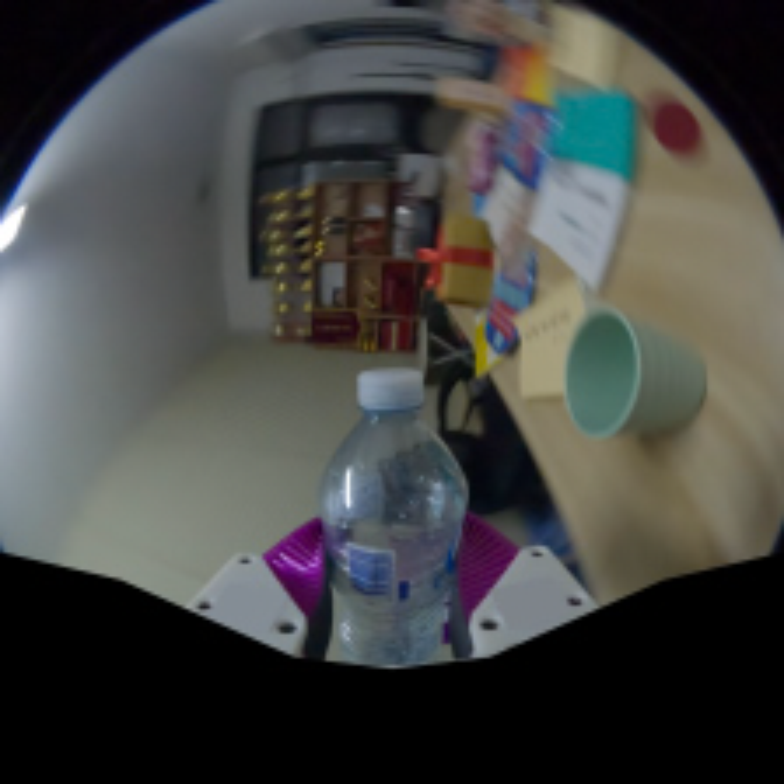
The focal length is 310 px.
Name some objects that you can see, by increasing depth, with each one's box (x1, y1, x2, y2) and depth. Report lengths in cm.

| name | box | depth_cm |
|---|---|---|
| light green cup | [567, 308, 707, 438] | 18.5 |
| beige notebook | [514, 276, 588, 399] | 38.5 |
| black office chair | [438, 360, 553, 514] | 129.4 |

